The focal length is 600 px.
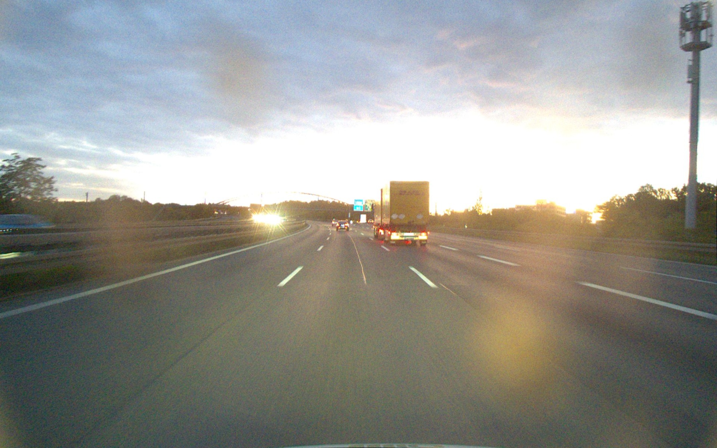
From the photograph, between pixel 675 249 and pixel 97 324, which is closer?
pixel 97 324

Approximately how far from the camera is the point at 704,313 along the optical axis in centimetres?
988

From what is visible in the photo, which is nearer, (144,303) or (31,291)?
(144,303)

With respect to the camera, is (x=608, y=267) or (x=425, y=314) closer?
(x=425, y=314)

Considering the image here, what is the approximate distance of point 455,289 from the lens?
13.6m

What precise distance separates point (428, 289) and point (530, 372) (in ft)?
24.7

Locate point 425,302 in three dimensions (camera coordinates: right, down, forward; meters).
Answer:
(1.17, 1.49, 11.52)

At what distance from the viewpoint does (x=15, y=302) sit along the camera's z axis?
11.5m

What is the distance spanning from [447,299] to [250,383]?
675 centimetres

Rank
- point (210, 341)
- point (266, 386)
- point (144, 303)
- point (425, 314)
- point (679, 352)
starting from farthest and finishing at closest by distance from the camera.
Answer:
point (144, 303), point (425, 314), point (210, 341), point (679, 352), point (266, 386)

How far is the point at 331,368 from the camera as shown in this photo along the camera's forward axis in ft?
20.5

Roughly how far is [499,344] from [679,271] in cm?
1289

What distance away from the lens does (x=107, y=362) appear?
6593 millimetres

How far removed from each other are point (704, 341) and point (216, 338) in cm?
616

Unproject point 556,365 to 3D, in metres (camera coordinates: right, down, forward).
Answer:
(2.06, 1.48, 6.45)

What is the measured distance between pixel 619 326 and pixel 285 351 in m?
4.90

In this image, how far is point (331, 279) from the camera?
635 inches

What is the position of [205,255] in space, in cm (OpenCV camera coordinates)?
(-691, 147, 2627)

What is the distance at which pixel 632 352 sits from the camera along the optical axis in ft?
23.0

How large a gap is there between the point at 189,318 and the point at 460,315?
4.38 m

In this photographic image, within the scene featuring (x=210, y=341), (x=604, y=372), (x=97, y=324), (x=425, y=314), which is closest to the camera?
(x=604, y=372)

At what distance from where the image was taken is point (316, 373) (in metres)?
6.05

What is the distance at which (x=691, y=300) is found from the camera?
11491mm
